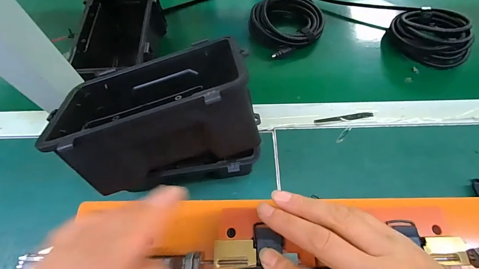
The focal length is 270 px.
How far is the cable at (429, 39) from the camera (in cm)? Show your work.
Edges: (385, 36), (474, 36)
Physical span across the view ≈ 15.1 cm
Span in pixels = 474 − 385 = 89 px
Depth = focal length × physical span ÷ span in pixels = 270 × 15.1 ÷ 89 = 45.8 cm
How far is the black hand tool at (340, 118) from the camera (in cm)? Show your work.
Edges: (314, 123), (373, 114)
Physical span across the view ≈ 9.0 cm
Span in pixels = √((373 − 314)² + (123 − 114)²) = 60 px
Depth = focal length × physical span ÷ span in pixels = 270 × 9.0 ÷ 60 = 40.5 cm
